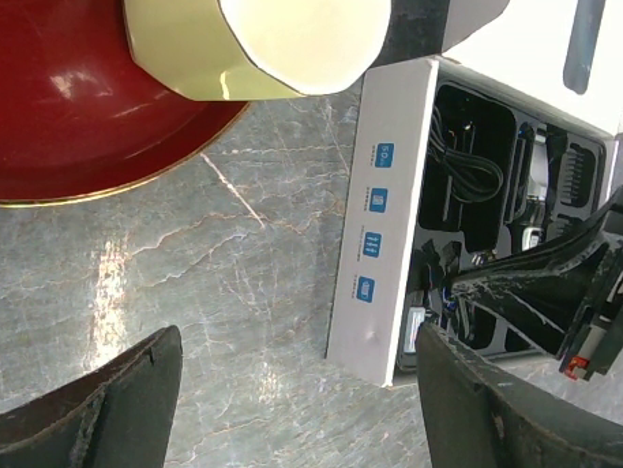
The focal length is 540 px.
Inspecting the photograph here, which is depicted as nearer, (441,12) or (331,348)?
(331,348)

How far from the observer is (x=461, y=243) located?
0.38 metres

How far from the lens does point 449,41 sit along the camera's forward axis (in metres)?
0.33

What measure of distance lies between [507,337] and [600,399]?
1.224 feet

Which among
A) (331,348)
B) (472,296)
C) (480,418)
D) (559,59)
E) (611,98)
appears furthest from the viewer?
(611,98)

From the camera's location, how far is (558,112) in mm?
426

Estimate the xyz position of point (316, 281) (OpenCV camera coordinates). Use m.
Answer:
(0.004, 0.033, 0.369)

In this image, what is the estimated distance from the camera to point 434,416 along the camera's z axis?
124 millimetres

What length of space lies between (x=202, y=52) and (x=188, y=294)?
15.1 cm

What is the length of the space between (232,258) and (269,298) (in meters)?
0.04

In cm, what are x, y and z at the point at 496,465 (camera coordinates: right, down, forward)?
(3.0, 3.7, 8.4)

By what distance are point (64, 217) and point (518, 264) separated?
25.7cm

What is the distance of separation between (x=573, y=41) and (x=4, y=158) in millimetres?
399

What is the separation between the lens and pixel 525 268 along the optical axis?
1.040 feet

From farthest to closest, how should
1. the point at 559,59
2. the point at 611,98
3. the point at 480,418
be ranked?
the point at 611,98 > the point at 559,59 > the point at 480,418

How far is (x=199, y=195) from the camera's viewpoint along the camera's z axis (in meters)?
0.31

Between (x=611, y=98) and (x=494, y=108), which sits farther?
(x=611, y=98)

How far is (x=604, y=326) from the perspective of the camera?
282mm

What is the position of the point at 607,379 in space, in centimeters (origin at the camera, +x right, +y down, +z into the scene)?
(40.1, 19.8, 71.4)

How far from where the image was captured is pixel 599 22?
0.44m

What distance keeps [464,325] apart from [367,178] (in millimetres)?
135

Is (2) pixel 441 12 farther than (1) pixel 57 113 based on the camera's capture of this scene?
Yes

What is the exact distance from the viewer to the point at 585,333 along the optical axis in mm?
289
